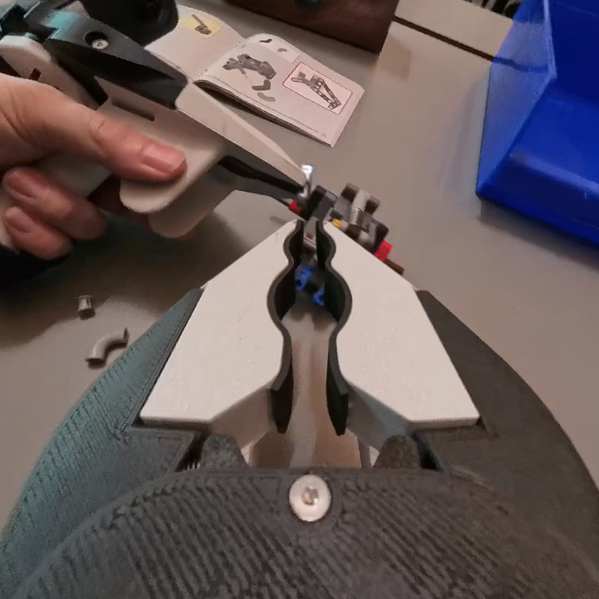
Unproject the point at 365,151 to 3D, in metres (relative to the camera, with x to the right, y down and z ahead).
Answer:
(0.057, -0.130, 0.285)

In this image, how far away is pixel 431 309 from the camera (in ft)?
0.291

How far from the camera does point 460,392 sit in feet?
0.231

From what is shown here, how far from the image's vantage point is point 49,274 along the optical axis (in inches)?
7.62

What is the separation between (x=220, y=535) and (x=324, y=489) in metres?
0.015

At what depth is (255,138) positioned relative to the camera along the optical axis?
14.6 centimetres

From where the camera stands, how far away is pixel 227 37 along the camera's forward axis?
315 mm

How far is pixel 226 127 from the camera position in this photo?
14.2 cm

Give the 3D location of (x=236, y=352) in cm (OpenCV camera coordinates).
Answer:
(-1.4, 1.1, 7.9)

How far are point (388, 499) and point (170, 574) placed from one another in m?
0.029

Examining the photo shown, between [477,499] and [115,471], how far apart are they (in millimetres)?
55

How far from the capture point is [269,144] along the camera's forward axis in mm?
149

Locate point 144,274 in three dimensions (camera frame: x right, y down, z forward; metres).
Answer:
(-0.088, -0.017, 0.203)

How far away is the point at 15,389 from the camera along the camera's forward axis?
170 mm

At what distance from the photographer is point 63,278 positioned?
19.4 centimetres
